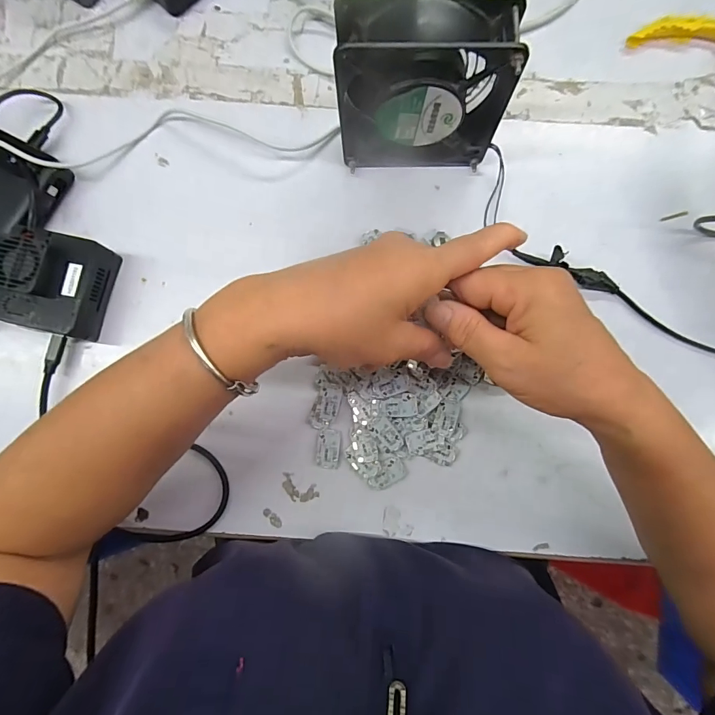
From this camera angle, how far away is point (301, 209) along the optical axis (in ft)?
1.179

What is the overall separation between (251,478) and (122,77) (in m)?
0.381

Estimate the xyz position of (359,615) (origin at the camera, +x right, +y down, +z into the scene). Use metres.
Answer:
(0.001, 0.137, 0.217)

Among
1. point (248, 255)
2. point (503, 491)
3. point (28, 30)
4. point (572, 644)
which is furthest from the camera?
point (28, 30)

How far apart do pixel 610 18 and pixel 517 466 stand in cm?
41.7

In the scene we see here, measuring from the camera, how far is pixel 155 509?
333mm

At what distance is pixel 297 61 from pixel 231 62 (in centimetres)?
6.1

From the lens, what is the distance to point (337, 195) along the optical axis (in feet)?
1.193

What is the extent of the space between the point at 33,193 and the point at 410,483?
385mm

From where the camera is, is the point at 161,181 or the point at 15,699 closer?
the point at 15,699

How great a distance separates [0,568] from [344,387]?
21.5 cm

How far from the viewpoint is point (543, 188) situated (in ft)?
1.151

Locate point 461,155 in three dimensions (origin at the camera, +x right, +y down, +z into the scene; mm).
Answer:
(88, -171, 345)

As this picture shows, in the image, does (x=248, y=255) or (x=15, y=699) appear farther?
(x=248, y=255)

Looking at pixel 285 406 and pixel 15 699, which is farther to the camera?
pixel 285 406

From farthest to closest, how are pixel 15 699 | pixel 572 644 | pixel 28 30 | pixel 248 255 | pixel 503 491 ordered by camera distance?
pixel 28 30, pixel 248 255, pixel 503 491, pixel 572 644, pixel 15 699

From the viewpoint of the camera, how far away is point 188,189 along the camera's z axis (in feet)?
1.199

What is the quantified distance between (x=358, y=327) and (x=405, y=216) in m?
0.205

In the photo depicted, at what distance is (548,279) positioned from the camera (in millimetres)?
208

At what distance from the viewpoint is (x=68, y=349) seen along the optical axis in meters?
0.347

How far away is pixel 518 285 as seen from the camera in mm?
211

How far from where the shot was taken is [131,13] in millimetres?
389

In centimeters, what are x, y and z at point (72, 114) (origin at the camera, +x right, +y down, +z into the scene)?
(-25.5, -21.8, 37.5)
